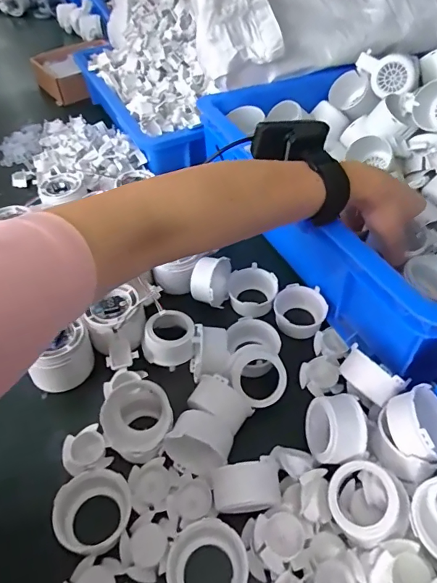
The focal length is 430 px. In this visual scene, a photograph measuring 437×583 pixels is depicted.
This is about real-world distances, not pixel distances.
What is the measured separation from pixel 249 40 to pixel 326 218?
311 mm

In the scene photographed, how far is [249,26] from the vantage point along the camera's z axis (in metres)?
0.526

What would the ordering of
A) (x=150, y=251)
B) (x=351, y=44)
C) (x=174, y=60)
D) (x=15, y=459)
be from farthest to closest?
(x=174, y=60), (x=351, y=44), (x=15, y=459), (x=150, y=251)

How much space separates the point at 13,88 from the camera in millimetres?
1217

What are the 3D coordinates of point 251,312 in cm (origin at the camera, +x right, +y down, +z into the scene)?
(3.5, 2.1, 46.1)

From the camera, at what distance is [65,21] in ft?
3.314

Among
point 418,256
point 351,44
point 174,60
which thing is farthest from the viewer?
point 174,60

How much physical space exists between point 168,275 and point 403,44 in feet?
1.575

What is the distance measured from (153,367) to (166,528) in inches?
5.48

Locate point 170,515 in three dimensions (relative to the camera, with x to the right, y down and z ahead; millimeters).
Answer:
(-36, 170, 350)

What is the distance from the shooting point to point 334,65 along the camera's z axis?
590 mm

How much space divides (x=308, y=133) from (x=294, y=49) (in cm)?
28.3

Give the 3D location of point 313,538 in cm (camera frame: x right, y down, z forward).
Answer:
(6.9, 17.7, 33.0)

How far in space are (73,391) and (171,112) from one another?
0.392m

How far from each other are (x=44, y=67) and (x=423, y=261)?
760 mm

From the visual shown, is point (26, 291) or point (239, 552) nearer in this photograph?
point (26, 291)

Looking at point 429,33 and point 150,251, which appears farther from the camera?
point 429,33

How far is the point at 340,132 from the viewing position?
595 mm

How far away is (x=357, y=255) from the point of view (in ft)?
1.221

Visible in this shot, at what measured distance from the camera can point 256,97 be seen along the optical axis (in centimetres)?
56.8

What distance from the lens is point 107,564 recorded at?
32.6 cm

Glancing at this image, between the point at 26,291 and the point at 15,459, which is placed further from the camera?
the point at 15,459

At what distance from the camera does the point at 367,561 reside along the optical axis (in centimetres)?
31.0
